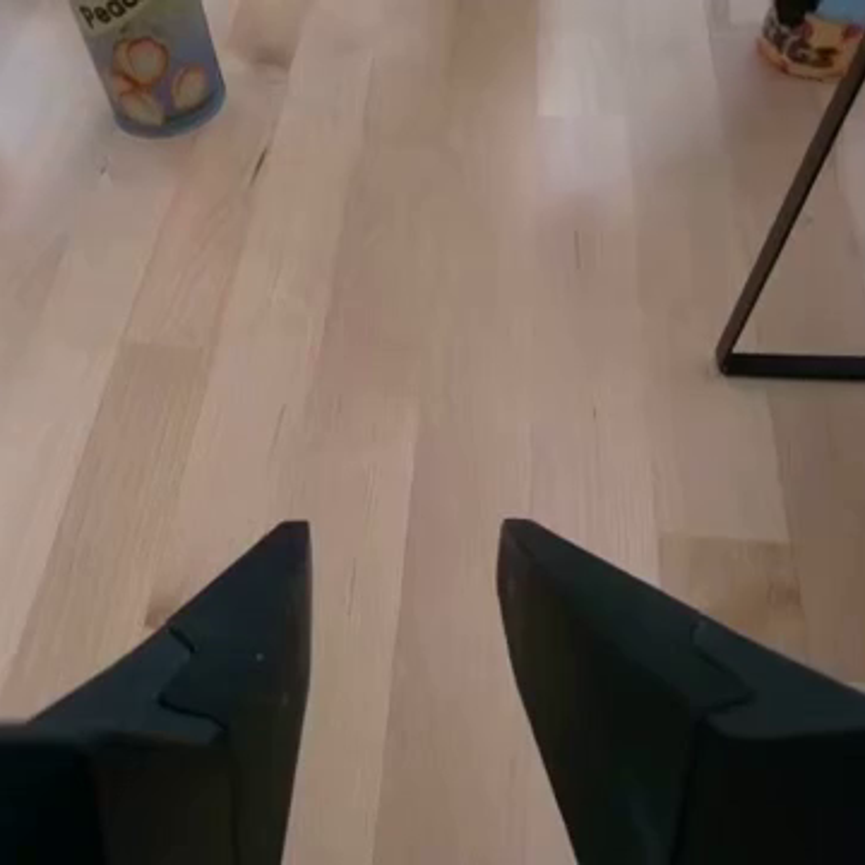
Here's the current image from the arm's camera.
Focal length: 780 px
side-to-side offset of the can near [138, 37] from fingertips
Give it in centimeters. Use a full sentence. Measured sideways from the fingers, the position of the can near [138, 37] is 11.4 cm left.
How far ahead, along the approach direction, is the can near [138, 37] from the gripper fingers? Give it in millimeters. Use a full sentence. Looking down the gripper's axis, the fingertips are behind the can near [138, 37] by 337 mm.
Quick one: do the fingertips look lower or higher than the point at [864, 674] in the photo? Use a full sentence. In the photo, the fingertips appear higher than the point at [864, 674].
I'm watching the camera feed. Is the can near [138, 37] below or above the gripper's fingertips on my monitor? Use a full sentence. In the image, the can near [138, 37] is above the gripper's fingertips.
